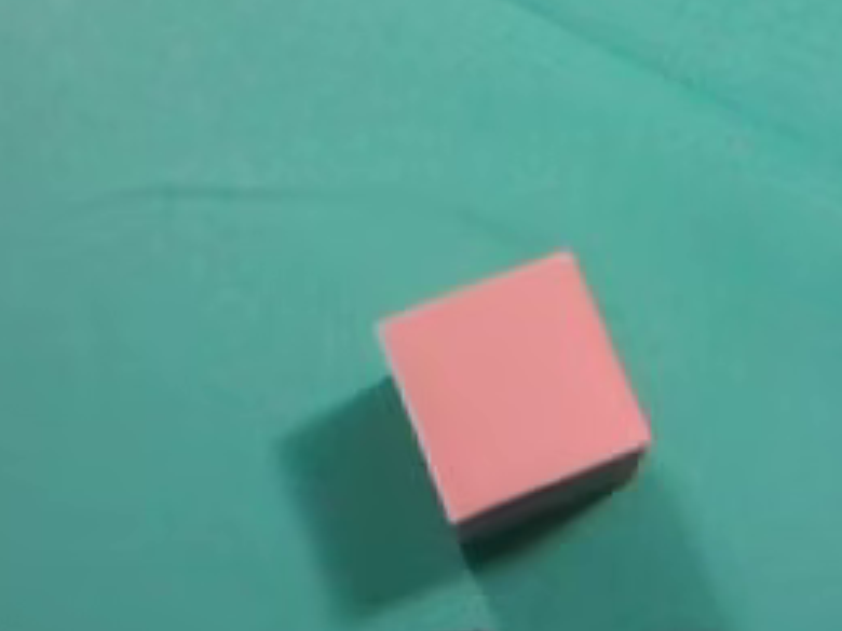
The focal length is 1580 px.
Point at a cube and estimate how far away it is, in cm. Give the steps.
Pixel: (513, 386)
Edges: (419, 439), (616, 356)
Size in the image = √((616 - 419)² + (439 - 356)²) = 214 px
Actual size ≈ 3.0 cm
Depth = focal length · actual size / size in the image = 1580 · 3.0 / 214 = 22.1 cm
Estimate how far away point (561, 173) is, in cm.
26.9
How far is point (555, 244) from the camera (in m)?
0.27
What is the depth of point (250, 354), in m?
0.26
